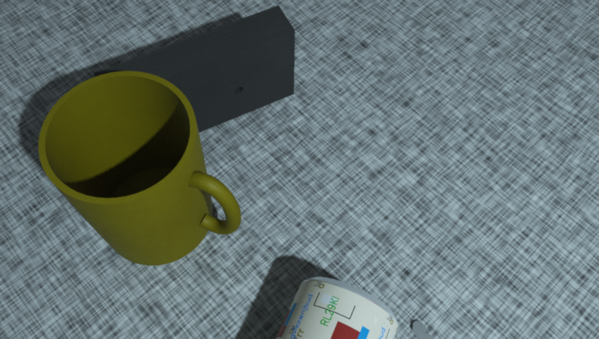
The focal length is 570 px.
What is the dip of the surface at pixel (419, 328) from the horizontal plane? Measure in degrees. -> 0 deg.
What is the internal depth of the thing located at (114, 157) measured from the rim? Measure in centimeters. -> 11.0 cm.
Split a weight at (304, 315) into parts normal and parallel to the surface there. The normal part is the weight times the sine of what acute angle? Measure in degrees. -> 51 deg.
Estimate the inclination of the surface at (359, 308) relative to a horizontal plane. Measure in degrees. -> 12 deg.
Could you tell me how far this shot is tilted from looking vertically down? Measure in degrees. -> 28 deg.
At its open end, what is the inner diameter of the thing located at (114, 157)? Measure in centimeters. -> 8.1 cm.
